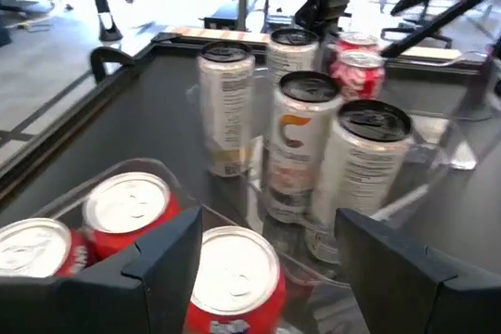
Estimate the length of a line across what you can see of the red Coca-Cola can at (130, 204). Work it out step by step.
True span ≈ 5.8 cm
Edge pixels: (88, 231), (165, 182)
Span in the image = √((165 - 88)² + (231 - 182)²) = 91 px
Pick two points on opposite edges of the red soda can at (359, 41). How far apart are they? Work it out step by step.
True span ≈ 5.7 cm
Edge pixels: (337, 42), (377, 41)
Span in the image = √((377 - 337)² + (42 - 41)²) = 40 px
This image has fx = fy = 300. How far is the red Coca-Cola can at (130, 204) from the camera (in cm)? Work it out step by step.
Depth = focal length × true span / span in the image = 300 × 5.8 / 91 = 19.1 cm
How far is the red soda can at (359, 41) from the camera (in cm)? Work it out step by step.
Depth = focal length × true span / span in the image = 300 × 5.7 / 40 = 42.8 cm
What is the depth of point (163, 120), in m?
0.510
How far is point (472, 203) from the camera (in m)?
0.377
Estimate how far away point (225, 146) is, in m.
0.356
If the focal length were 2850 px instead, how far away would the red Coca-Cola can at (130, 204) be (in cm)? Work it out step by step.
Depth = focal length × true span / span in the image = 2850 × 5.8 / 91 = 181.6 cm
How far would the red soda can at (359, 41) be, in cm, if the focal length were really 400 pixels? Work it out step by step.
Depth = focal length × true span / span in the image = 400 × 5.7 / 40 = 57.0 cm
